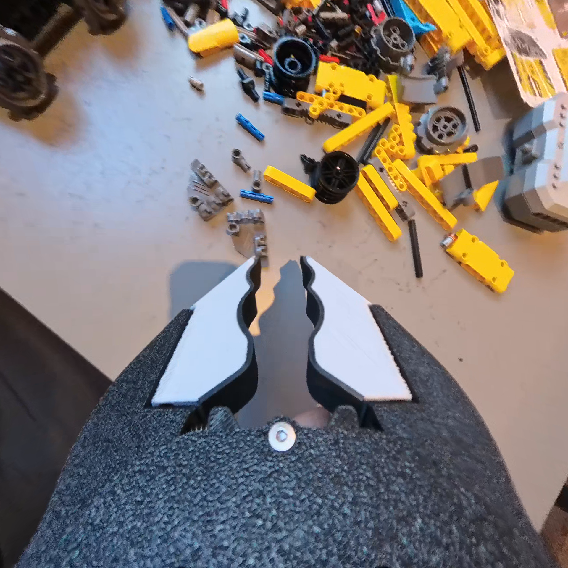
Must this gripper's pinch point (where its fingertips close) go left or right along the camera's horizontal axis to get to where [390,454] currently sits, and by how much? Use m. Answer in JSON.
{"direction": "right", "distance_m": 0.022}

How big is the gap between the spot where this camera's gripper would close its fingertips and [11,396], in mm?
264

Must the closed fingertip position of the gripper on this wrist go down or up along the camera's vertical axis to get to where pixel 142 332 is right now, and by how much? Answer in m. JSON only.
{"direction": "down", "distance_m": 0.046}

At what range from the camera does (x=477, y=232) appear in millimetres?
205

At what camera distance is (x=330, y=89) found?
0.185m

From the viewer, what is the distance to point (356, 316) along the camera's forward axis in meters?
0.091

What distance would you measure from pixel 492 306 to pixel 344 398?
20.7cm

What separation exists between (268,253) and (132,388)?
0.123 m

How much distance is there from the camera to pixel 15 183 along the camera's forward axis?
15.0cm

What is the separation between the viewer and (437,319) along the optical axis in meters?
0.190

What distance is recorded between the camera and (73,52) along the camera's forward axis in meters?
0.164

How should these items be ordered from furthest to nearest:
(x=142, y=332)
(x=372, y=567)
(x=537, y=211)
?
1. (x=537, y=211)
2. (x=142, y=332)
3. (x=372, y=567)

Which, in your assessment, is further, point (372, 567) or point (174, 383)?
point (174, 383)

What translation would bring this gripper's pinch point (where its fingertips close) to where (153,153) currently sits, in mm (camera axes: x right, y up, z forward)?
(-90, 77, 14)

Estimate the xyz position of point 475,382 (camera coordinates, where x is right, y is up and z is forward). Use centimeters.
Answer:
(15.3, -7.8, 19.0)

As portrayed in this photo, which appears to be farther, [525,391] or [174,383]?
[525,391]

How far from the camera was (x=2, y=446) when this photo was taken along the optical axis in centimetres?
19.9

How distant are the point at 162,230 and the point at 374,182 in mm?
160

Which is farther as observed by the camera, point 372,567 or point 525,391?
point 525,391

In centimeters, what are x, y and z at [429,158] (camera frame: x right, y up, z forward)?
(11.7, 10.1, 19.1)

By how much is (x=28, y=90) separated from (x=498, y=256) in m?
0.351

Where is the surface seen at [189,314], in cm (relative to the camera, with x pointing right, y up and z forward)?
(-3.6, -1.2, 9.2)

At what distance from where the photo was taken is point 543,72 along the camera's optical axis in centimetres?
22.7

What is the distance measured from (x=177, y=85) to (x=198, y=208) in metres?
0.098

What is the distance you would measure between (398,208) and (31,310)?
26.1 cm

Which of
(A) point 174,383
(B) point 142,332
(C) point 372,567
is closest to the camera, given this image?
(C) point 372,567

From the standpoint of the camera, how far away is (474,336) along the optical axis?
19.4 cm
